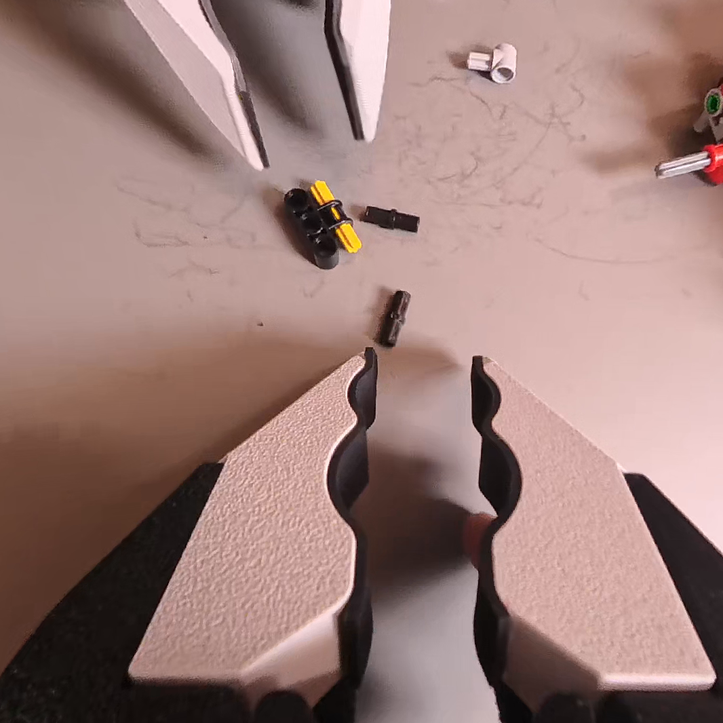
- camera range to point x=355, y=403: 12cm.
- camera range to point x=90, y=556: 15cm.
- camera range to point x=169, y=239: 17cm.
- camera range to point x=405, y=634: 14cm.
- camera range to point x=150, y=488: 16cm.
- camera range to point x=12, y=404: 17cm.
